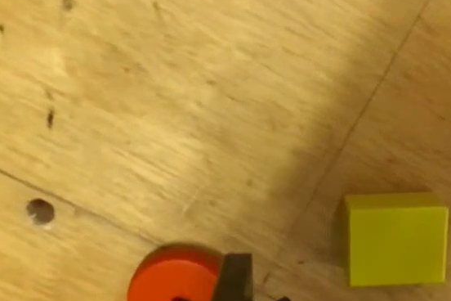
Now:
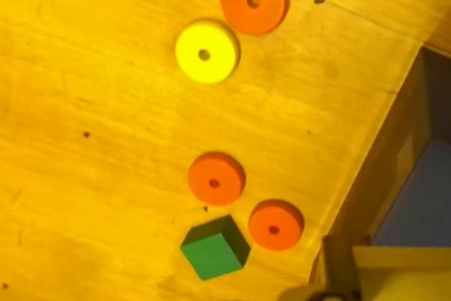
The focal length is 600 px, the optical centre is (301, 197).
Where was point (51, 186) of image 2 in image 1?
out of view
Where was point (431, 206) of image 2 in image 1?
out of view
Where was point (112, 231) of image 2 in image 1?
out of view
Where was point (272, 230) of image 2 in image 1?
out of view
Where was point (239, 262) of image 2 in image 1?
out of view
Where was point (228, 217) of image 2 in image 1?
out of view
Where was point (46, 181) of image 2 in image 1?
out of view
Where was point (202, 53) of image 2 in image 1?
out of view
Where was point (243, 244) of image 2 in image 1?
out of view
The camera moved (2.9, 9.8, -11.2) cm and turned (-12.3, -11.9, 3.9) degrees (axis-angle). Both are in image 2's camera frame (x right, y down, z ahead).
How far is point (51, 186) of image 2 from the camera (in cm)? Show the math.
In image 1: out of view, so can't triangulate
Depth by eye: about 42.2 cm
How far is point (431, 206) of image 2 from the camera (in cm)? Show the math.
In image 1: out of view, so can't triangulate
Depth by eye: about 24.8 cm
